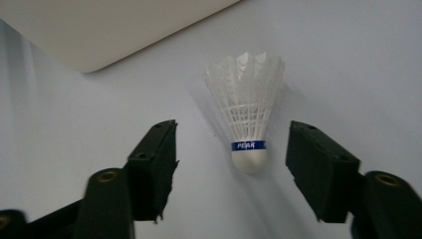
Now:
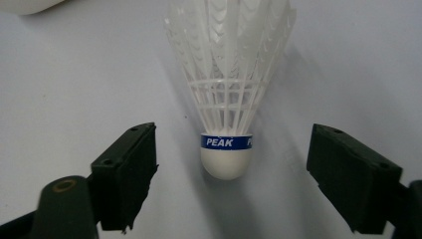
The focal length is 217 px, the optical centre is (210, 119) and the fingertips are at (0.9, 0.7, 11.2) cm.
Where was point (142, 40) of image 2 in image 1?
[178, 85]
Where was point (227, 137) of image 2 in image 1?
[250, 141]
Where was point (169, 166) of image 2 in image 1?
[206, 170]
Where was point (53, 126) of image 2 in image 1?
[113, 150]
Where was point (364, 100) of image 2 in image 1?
[339, 116]
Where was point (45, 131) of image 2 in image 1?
[107, 154]
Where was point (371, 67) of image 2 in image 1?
[340, 95]
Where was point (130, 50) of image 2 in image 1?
[170, 92]
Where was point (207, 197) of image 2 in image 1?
[237, 191]
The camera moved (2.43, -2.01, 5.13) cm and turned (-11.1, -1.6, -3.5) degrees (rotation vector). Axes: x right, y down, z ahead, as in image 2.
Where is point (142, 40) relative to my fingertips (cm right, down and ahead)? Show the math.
In image 1: (178, 85)
Lens distortion: small
Corrected for the turn = (178, 85) rotated by (11.1, 1.6, 3.5) degrees = (186, 38)
Disparity in x = 186 - 142 = 44 px
Pixels from centre = 186 - 210 = -24 px
Depth = (focal length * move right - pixels from centre * move ahead) / disparity = (217 * 2.43 - (-24) * 5.13) / 44 = (527.31 - (-123.12)) / 44 = 650.43 / 44 = 14.8 cm
Right of the camera = (x - centre x) * depth / focal length = (142 - 210) * 14.8 / 217 = -4.6 cm
Down from the camera = (y - centre y) * depth / focal length = (40 - 119) * 14.8 / 217 = -5.4 cm
Offset = (right, down, depth) - fingertips = (-4.6, -5.4, 14.8) - (0.9, 0.7, 11.2) = (-5.5, -6.1, 3.6) cm
Between the fingers? no
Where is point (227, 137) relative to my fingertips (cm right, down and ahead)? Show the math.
In image 1: (250, 141)
Lens distortion: small
Corrected for the turn = (250, 141) rotated by (11.1, 1.6, 3.5) degrees = (256, 101)
Disparity in y = 101 - 137 = -36 px
Pixels from centre = 101 - 119 = -18 px
Depth = (focal length * move down - pixels from centre * move ahead) / disparity = (217 * (-2.01) - (-18) * 5.13) / (-36) = (-436.17 - (-92.34)) / (-36) = -343.83 / (-36) = 9.6 cm
Right of the camera = (x - centre x) * depth / focal length = (227 - 210) * 9.6 / 217 = 0.8 cm
Down from the camera = (y - centre y) * depth / focal length = (137 - 119) * 9.6 / 217 = 0.8 cm
Offset = (right, down, depth) - fingertips = (0.8, 0.8, 9.6) - (0.9, 0.7, 11.2) = (-0.1, 0.1, -1.6) cm
Between the fingers? yes
